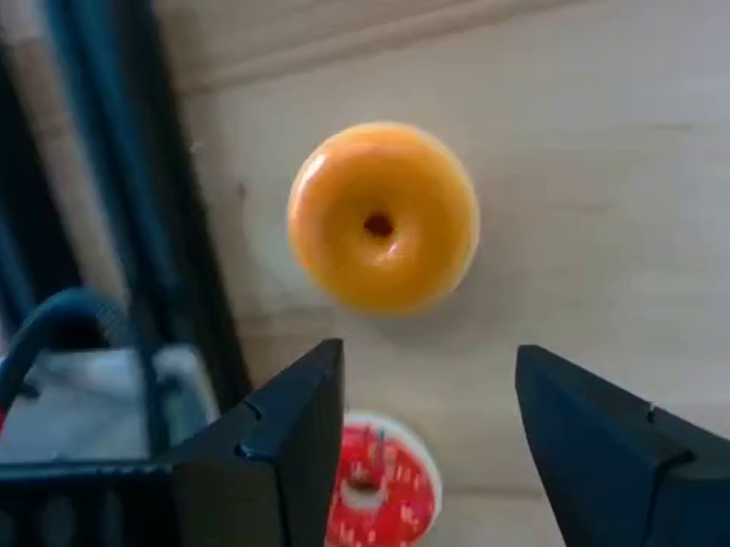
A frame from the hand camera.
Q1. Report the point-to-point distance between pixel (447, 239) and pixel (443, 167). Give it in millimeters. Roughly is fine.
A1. approx. 17 millimetres

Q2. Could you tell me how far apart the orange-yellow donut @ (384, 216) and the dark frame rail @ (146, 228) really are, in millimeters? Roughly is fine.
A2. approx. 72 millimetres

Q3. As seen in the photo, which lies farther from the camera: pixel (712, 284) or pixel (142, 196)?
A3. pixel (142, 196)

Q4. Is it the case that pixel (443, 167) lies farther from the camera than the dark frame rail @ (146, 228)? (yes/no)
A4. no

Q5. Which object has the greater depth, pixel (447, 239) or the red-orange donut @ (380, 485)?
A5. the red-orange donut @ (380, 485)

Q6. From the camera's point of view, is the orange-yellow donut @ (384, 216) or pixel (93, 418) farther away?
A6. pixel (93, 418)

